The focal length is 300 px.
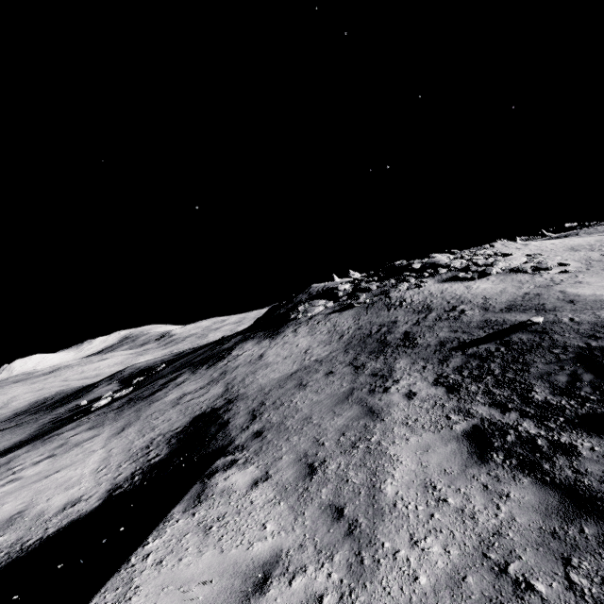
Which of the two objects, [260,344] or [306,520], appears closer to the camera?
[306,520]

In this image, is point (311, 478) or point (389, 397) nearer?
point (311, 478)

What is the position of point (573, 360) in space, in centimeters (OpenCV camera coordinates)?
(657, 143, 731)

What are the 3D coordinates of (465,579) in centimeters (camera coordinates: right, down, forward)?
(167, 284, 309)

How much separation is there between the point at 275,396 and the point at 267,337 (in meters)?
9.59

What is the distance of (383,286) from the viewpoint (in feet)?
74.0

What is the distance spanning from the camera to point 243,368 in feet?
50.0

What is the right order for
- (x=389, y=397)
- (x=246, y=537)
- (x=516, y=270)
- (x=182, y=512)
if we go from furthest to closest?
(x=516, y=270) → (x=389, y=397) → (x=182, y=512) → (x=246, y=537)

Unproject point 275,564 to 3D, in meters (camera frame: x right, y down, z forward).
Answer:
(-0.33, 3.27, 3.76)

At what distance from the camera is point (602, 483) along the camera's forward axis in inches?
152

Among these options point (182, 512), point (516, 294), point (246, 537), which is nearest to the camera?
point (246, 537)

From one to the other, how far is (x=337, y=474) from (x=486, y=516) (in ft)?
7.69

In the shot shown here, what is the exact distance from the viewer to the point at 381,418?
271 inches

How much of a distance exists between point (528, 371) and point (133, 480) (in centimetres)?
1087

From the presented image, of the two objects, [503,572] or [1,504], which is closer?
[503,572]

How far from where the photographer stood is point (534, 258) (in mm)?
19531

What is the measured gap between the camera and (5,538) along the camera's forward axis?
6953 mm

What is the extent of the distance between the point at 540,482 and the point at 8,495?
492 inches

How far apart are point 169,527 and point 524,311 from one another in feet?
42.3

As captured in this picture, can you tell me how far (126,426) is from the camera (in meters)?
11.8

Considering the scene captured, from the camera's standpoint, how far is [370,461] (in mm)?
5418

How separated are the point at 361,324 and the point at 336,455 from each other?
1126 cm

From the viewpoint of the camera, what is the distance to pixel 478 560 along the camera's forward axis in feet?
10.7
